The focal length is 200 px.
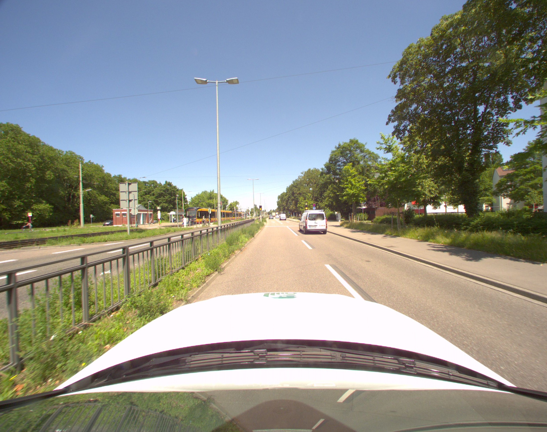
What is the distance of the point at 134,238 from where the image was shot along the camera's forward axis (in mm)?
16190

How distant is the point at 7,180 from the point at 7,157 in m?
4.61

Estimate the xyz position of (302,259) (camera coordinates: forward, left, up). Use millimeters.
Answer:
(6898, -840, -1475)

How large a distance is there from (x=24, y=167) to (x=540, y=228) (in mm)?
71400

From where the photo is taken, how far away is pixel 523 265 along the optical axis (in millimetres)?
5112

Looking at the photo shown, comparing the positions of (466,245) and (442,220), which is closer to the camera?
(466,245)

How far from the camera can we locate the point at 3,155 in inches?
1523

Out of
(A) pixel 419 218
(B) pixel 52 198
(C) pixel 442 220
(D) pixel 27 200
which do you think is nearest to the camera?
(C) pixel 442 220

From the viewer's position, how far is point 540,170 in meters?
5.95

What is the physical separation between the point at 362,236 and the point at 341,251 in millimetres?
4600

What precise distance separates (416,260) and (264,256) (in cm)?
498

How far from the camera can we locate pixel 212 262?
5.29 metres

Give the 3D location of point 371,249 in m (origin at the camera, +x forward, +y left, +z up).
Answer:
(8.54, -3.95, -1.44)

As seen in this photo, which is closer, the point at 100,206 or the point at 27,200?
the point at 27,200

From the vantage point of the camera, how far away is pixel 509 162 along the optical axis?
18.6 feet

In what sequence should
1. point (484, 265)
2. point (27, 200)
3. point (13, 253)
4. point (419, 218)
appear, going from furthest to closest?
1. point (27, 200)
2. point (419, 218)
3. point (13, 253)
4. point (484, 265)

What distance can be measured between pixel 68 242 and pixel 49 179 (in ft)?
170

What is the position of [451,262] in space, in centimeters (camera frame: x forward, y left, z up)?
(576, -489, -132)

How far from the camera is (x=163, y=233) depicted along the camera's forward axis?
20269mm

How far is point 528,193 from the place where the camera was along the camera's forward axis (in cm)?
4647

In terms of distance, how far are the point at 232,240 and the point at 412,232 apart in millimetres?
9662

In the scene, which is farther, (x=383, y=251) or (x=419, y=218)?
(x=419, y=218)

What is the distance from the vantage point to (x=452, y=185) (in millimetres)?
12540
